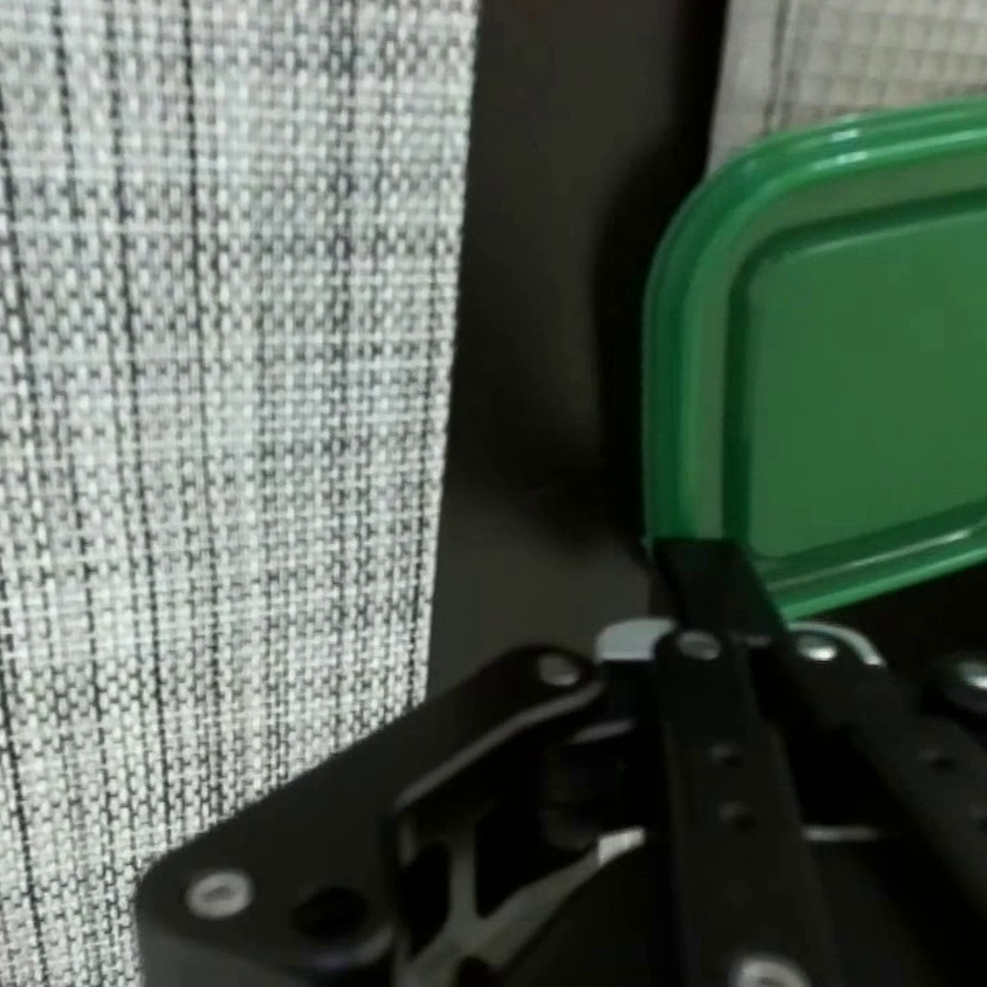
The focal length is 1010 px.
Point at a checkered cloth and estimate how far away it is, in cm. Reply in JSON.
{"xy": [44, 235], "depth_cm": 12.3}
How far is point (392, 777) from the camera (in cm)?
10.0
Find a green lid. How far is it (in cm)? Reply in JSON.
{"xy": [891, 269], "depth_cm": 15.6}
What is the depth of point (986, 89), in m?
0.155
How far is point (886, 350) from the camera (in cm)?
16.2
